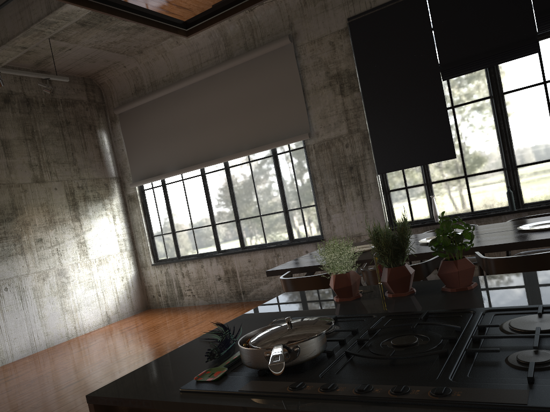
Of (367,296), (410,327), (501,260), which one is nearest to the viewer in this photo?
(410,327)

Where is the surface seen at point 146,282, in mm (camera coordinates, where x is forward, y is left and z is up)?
(10682, 2874, -1385)

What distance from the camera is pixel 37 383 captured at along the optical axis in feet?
21.2

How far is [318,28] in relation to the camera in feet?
25.6

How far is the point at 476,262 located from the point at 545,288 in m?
4.27

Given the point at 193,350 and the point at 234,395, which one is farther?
the point at 193,350

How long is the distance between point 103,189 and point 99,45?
9.78 feet

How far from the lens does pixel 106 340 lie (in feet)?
27.3

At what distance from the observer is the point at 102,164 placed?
1030 cm

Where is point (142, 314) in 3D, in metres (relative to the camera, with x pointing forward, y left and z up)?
(10.29, 2.87, -2.01)

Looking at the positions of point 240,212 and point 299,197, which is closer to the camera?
point 299,197

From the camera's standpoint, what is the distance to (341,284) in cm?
205

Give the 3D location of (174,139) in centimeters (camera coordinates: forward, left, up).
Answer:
(966, 203, 167)

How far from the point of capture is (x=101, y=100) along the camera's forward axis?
10.5 meters

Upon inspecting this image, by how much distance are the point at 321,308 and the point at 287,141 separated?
6436 mm

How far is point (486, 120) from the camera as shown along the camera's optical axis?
22.3ft

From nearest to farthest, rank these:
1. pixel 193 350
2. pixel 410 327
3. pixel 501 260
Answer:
pixel 410 327 < pixel 193 350 < pixel 501 260

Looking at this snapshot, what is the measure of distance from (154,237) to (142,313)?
1666 mm

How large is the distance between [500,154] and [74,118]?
8089 millimetres

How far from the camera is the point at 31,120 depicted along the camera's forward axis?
907 cm

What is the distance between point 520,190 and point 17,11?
7.29m

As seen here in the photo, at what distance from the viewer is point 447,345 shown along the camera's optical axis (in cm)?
128

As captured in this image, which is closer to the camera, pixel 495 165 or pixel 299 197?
pixel 495 165
